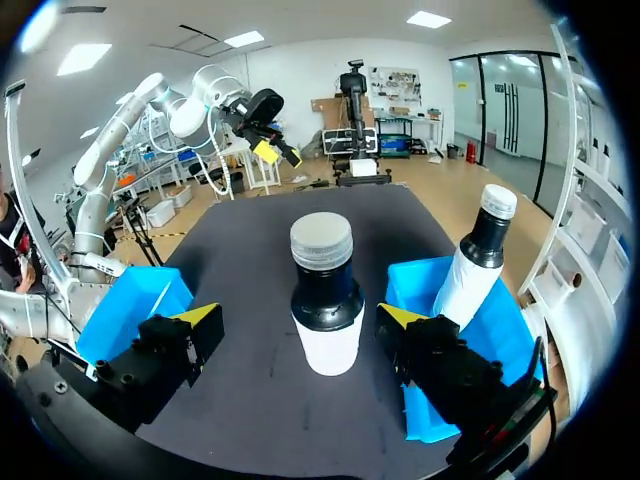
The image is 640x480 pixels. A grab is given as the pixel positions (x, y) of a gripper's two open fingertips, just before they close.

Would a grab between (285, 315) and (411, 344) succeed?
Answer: No

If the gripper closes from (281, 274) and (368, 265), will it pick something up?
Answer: Yes

